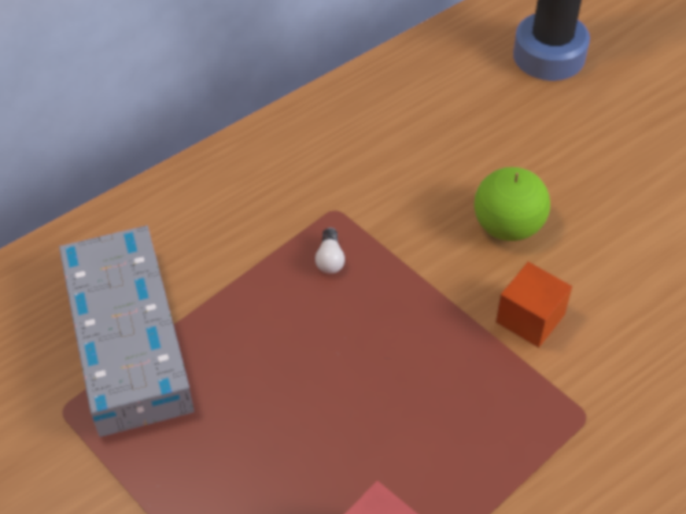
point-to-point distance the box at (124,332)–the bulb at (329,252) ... 19 centimetres.
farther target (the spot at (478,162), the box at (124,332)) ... The spot at (478,162).
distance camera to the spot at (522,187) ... 97 centimetres.
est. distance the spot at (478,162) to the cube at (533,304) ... 20 centimetres.
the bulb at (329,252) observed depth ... 97 centimetres.
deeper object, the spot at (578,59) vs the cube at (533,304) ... The spot at (578,59).
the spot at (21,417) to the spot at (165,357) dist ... 13 centimetres.
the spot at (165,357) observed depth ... 89 centimetres.
